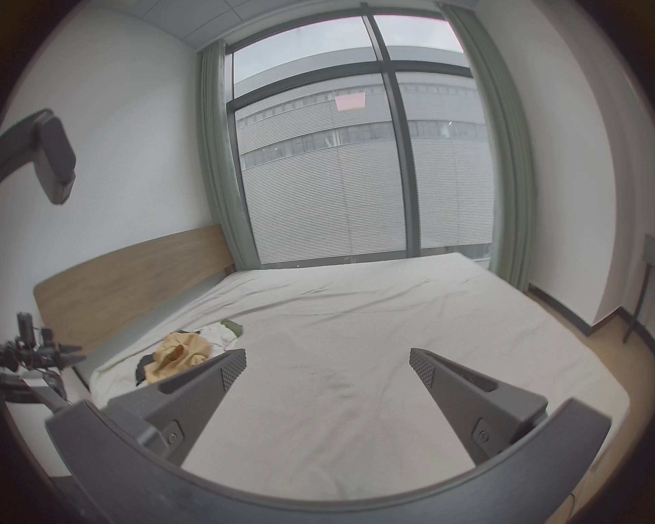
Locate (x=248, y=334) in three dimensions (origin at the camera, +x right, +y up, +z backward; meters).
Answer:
(-0.326, -0.299, -0.671)

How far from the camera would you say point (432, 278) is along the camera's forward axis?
0.889 metres

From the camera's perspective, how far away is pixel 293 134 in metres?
1.280

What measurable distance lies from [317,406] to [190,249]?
1.333m

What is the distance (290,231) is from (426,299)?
1.201 metres

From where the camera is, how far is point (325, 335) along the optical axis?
61.6 cm

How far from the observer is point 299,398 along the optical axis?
386mm

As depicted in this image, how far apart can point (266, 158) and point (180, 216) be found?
34.22 inches

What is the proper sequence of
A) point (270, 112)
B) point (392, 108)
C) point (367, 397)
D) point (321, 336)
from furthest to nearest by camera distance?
point (270, 112) → point (392, 108) → point (321, 336) → point (367, 397)

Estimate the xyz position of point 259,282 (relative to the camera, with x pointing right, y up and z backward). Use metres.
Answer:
(-0.483, -0.142, -1.222)

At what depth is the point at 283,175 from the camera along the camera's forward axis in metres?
1.401

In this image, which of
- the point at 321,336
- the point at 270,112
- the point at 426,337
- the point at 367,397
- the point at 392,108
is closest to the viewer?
the point at 367,397

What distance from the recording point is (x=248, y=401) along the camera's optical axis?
1.254 ft

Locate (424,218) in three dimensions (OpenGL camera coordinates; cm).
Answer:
(75.1, 33.9, -122.9)

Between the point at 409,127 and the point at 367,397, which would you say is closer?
the point at 367,397

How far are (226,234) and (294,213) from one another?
66.5 centimetres

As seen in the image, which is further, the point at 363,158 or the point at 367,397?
the point at 363,158

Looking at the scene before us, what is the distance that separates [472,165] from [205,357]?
1951 millimetres

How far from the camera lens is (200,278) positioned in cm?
117.2

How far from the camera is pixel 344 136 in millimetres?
1229

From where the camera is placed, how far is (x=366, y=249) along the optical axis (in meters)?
1.474

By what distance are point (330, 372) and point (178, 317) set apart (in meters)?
0.972

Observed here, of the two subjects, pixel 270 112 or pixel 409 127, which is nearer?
pixel 409 127
